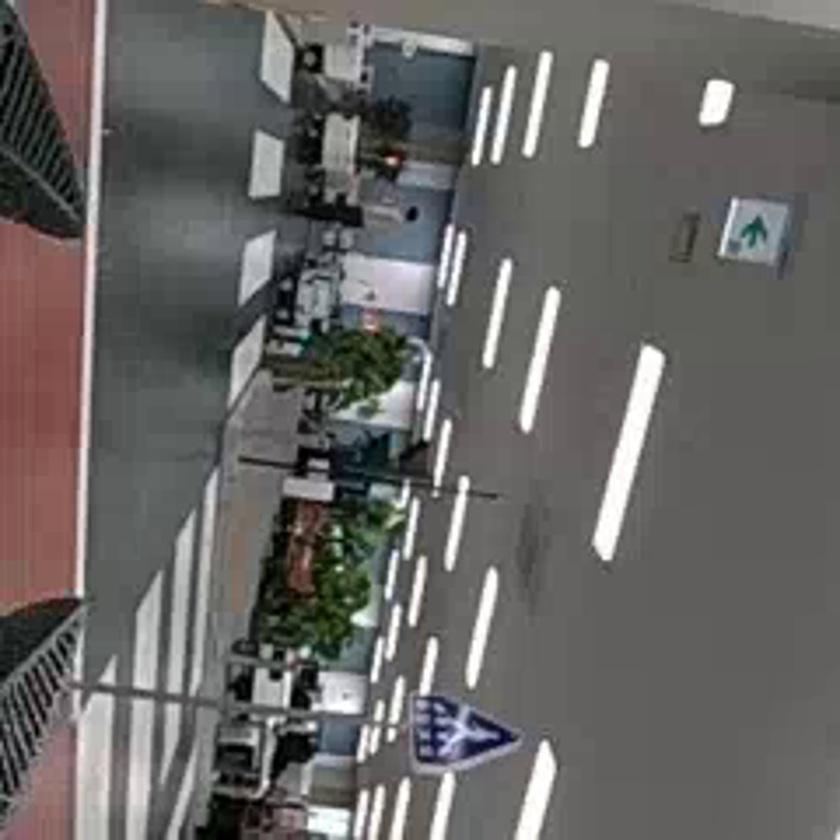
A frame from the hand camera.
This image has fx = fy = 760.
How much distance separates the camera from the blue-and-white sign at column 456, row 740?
Close to 3.348 meters.
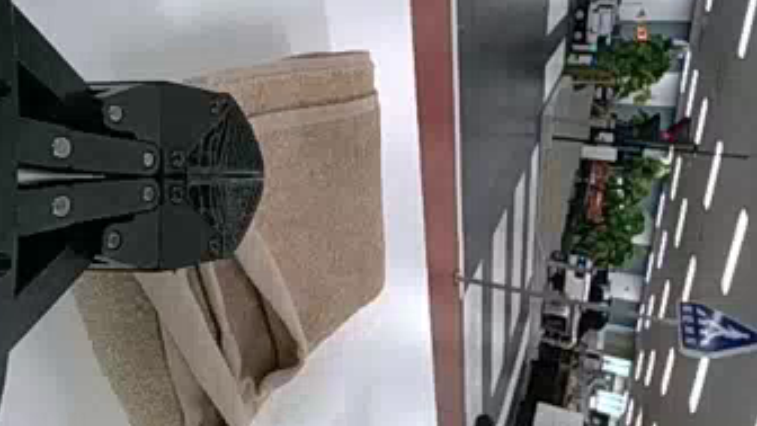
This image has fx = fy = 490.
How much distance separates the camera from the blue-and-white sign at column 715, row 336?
Close to 3.029 meters.
